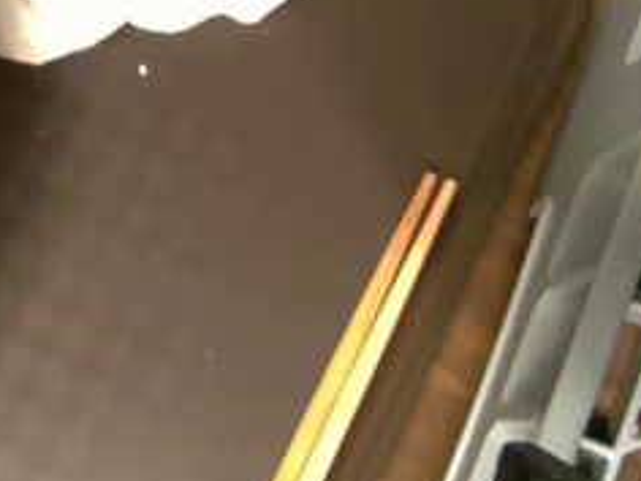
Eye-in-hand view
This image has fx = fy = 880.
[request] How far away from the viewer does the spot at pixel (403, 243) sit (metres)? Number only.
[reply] 0.33
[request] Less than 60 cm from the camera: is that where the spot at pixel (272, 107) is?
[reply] Yes.
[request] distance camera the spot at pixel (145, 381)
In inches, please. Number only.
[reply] 12
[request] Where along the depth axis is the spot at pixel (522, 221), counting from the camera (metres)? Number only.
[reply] 0.33
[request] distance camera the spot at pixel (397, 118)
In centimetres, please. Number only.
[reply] 34
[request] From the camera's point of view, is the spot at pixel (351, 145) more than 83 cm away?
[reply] No.
